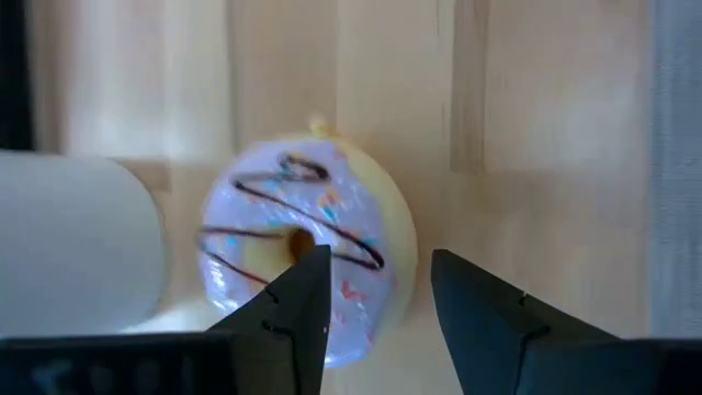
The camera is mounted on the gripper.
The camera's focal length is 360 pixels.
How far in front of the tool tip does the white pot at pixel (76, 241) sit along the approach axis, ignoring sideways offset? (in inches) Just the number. 1.6
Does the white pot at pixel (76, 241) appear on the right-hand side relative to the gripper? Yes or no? no
